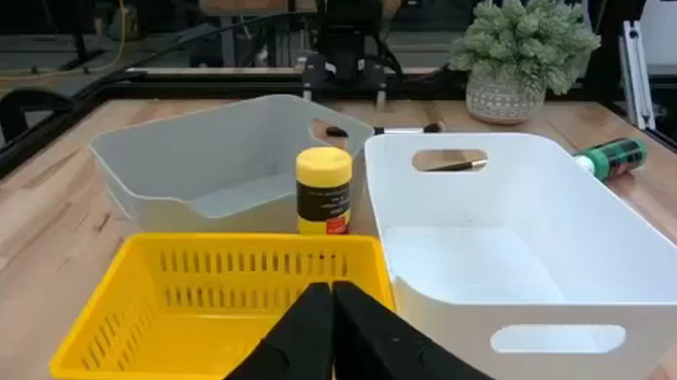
How far left or right of the fingertips is the white bin seen at 546,285 (millimetres)? Right 166 mm.
Please estimate how far the yellow bottle seen at 324,164 lies ahead of the gripper tips along its pointing axis. Measure in millimetres. 181 mm.
Would the white bin seen at 546,285 remain out ahead of the end effector after it moves 110 mm forward? Yes.
